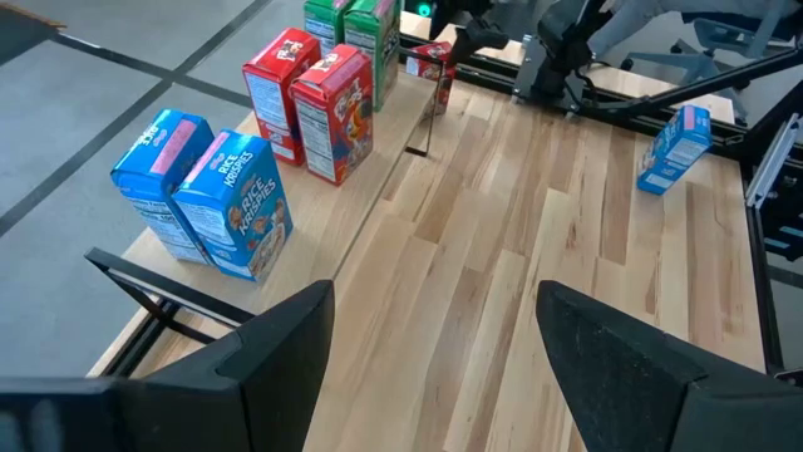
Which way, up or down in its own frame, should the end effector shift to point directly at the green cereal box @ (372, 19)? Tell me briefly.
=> Move up.
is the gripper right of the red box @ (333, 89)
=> Yes.
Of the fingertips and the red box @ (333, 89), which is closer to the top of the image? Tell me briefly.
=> The red box @ (333, 89) is closer to the top edge than the fingertips.
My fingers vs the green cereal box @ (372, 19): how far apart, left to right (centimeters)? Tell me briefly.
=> Close to 4.5 centimetres to the left.
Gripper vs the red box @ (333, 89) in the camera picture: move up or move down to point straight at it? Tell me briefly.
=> Up in the wrist-cam view.
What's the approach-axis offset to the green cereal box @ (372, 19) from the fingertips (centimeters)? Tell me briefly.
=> I'd say 37.5 centimetres.
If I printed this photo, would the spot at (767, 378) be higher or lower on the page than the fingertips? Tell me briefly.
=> The spot at (767, 378) is lower in the photo.
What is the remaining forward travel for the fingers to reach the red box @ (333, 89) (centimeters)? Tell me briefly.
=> Close to 27.8 centimetres.
